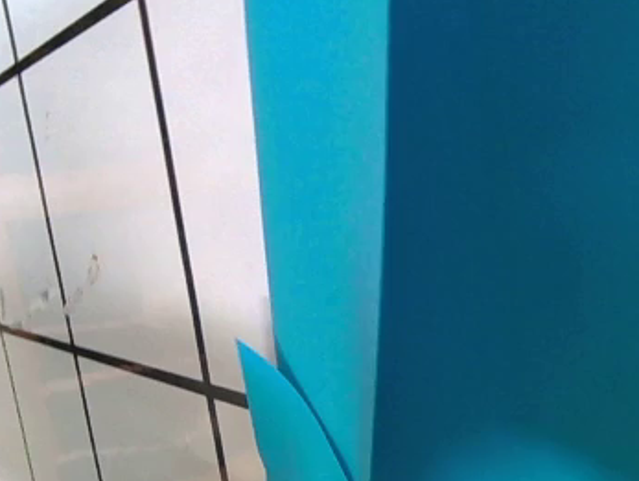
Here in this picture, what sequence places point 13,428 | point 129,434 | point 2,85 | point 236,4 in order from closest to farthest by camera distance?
point 236,4
point 129,434
point 2,85
point 13,428

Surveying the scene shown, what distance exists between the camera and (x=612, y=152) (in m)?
0.080

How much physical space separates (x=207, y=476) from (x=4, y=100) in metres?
0.164

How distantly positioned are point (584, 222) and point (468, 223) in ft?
0.048

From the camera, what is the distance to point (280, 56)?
0.130m

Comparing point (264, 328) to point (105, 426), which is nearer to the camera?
point (264, 328)

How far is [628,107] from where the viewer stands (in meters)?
0.078

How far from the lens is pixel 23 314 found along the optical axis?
1.019 feet

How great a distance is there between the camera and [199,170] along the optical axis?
17.0 cm

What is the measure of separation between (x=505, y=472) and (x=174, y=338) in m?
0.119

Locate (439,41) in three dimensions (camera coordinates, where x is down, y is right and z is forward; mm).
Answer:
(-24, 15, 89)

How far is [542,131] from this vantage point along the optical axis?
0.084m

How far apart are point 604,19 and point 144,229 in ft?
0.479

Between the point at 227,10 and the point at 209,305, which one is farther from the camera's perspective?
the point at 209,305

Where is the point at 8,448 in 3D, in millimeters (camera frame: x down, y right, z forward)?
(110, -164, 384)

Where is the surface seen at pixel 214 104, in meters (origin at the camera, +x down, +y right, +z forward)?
(-0.029, -0.023, 0.159)

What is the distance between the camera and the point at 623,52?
0.077 m

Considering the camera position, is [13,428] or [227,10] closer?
[227,10]

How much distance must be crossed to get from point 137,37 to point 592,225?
0.134m

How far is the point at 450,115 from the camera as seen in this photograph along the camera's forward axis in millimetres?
91

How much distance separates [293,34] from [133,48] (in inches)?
2.89

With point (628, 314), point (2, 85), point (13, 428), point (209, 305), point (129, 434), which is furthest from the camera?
point (13, 428)

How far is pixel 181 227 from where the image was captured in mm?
182
